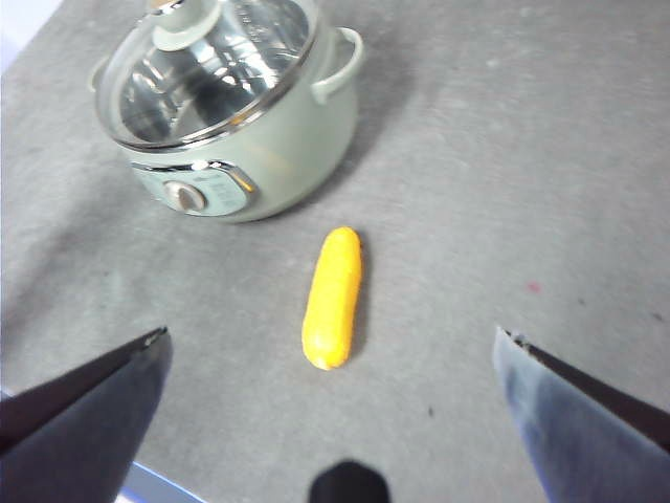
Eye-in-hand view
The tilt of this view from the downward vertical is 32°.
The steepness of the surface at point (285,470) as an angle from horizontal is 0°.
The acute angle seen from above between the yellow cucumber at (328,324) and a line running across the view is 82°.
